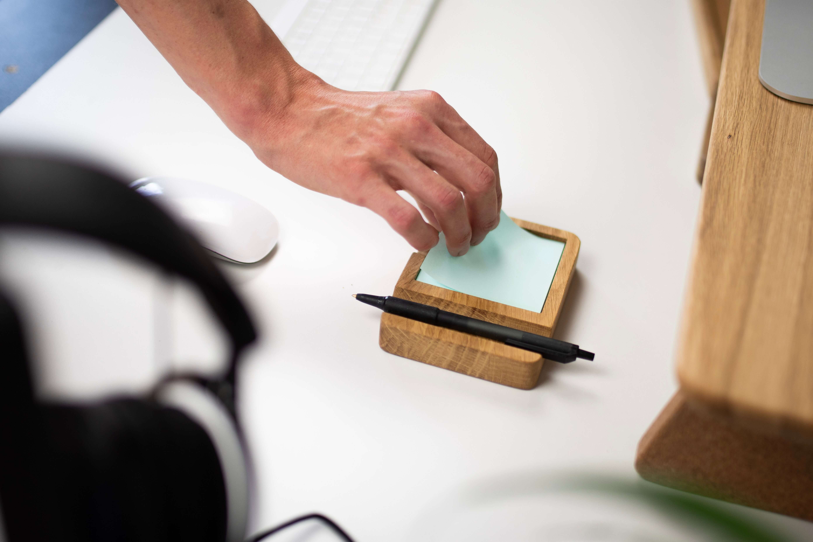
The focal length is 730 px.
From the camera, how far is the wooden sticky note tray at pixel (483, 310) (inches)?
~17.3 in.
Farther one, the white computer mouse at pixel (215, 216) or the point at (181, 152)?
The point at (181, 152).
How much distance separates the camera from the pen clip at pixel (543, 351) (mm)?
~425 mm.
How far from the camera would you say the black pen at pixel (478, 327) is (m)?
~0.428 m.
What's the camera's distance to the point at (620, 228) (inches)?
~20.5 in.
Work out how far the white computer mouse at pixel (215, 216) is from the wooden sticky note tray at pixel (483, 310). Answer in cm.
~18.8 cm.
